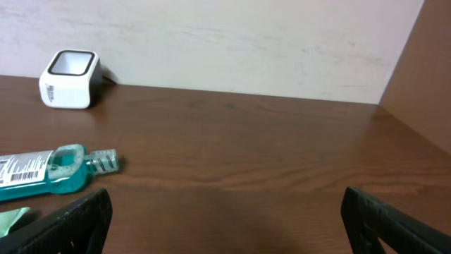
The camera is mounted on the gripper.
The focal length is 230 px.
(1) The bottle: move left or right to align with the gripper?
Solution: right
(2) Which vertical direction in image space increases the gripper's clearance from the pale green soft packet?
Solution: up
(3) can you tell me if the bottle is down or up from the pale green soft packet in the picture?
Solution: up
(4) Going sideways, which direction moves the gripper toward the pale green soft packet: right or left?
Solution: left
